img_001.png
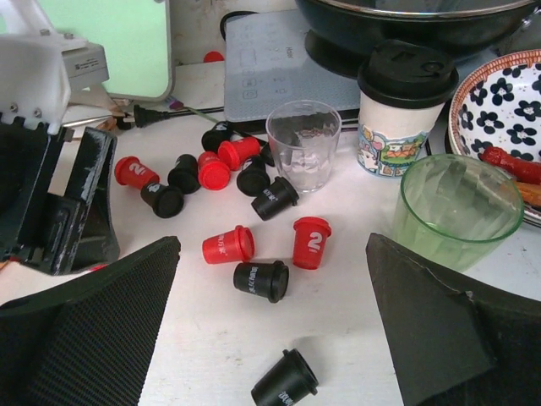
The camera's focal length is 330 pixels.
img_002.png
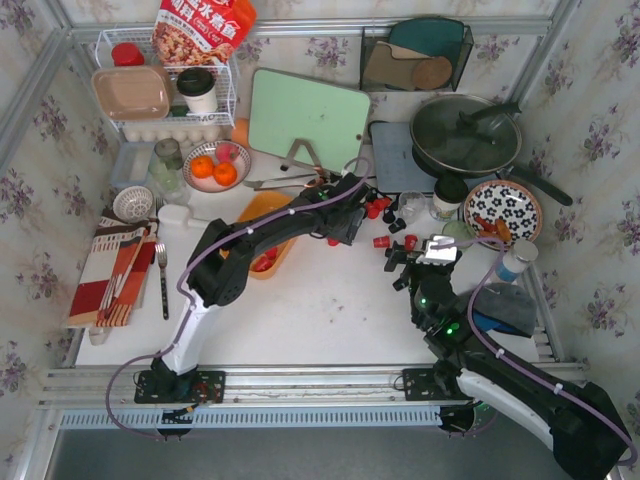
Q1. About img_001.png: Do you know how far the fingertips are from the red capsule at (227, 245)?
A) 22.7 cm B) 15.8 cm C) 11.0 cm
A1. B)

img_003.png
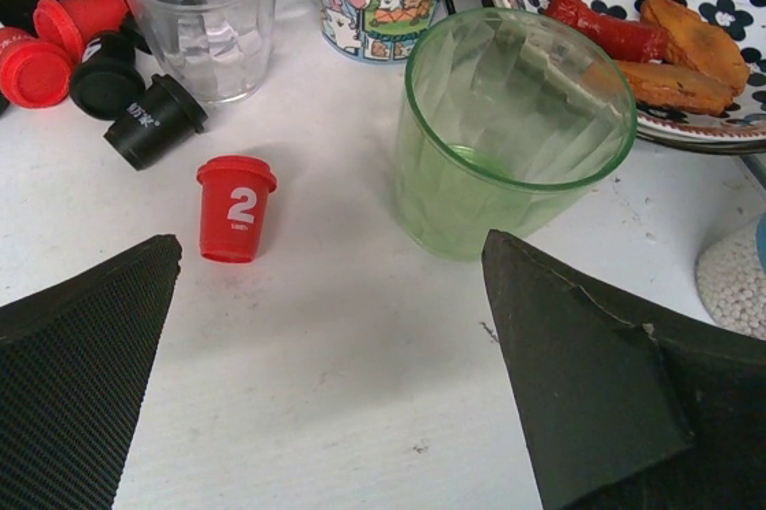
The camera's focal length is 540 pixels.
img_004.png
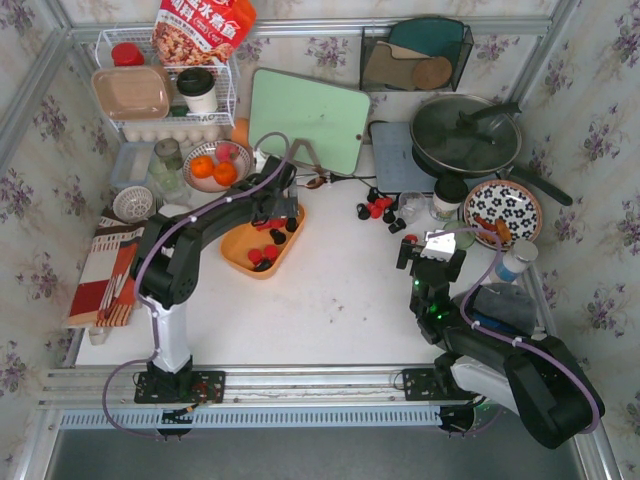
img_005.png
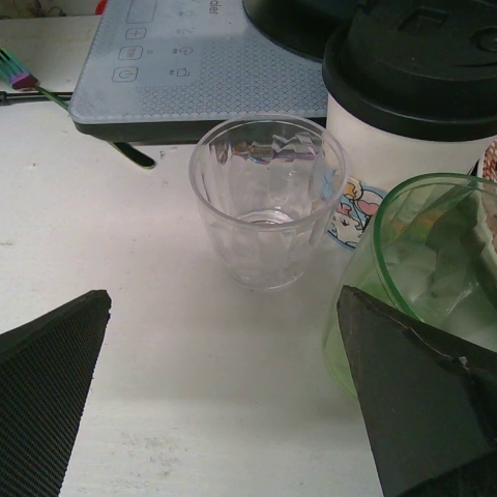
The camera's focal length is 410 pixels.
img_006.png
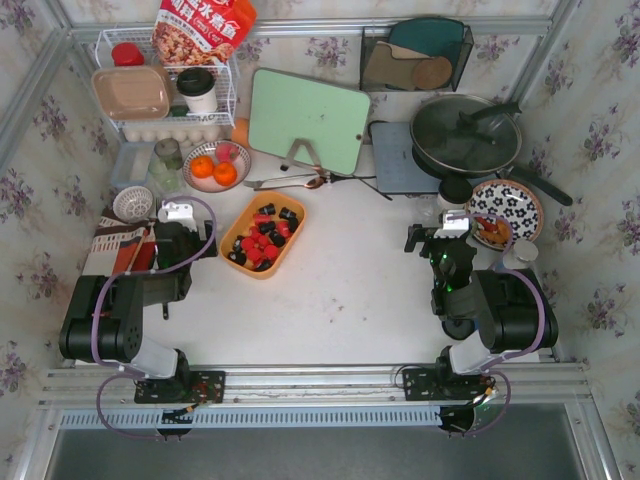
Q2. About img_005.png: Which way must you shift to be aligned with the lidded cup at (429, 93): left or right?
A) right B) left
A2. A)

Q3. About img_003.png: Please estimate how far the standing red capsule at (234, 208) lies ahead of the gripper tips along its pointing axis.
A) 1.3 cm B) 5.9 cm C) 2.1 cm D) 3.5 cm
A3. B)

